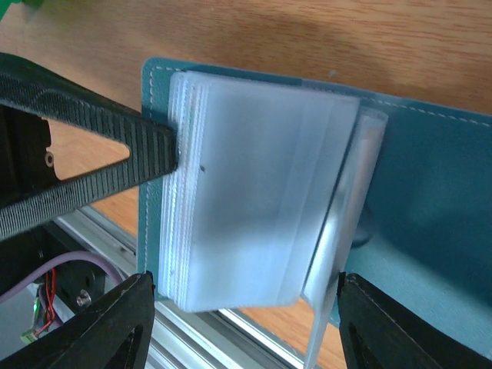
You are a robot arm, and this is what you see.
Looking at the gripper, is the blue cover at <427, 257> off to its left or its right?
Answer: Right.
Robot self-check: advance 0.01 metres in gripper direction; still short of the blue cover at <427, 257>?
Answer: Yes.
